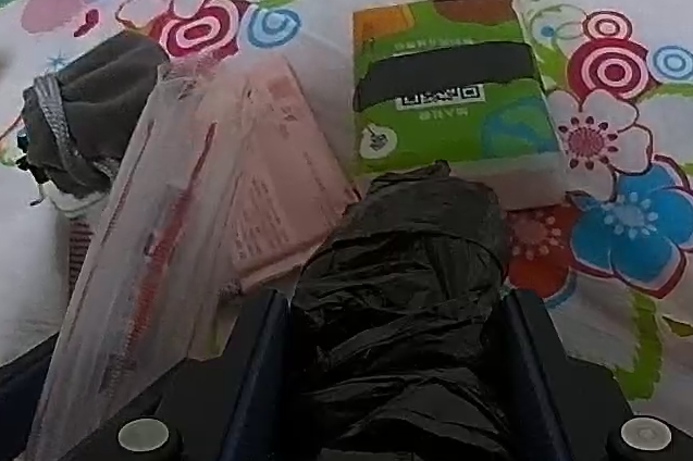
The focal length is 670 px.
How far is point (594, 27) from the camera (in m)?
0.222
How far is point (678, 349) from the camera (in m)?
0.142
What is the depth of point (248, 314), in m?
0.107
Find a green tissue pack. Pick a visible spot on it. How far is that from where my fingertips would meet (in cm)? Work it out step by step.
Where the fingertips would meet: pixel (397, 323), depth ~ 12.9 cm
Green tissue pack: pixel (448, 83), depth ~ 18.0 cm
Forward = object depth - fingertip depth = 18.0 - 12.9 = 5.1 cm
Right of the fingertips ~ 1.4 cm
Down from the fingertips ~ -5.1 cm
Distance = sqrt(forward**2 + right**2 + down**2) = sqrt(5.1**2 + 1.4**2 + (-5.1)**2) = 7.3 cm
